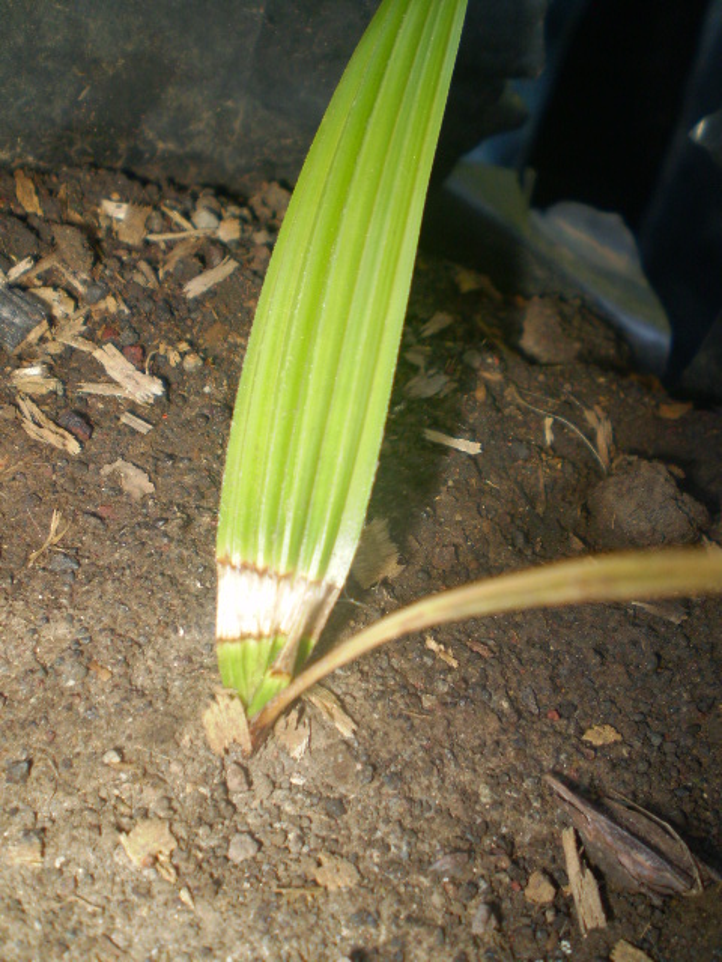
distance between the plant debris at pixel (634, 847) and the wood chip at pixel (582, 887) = 1.4 cm
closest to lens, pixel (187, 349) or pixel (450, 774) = Pixel (450, 774)
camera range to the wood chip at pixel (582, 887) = 22.8 cm
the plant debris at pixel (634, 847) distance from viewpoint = 23.0 cm
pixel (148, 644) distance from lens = 24.4 cm
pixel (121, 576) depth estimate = 25.3 cm
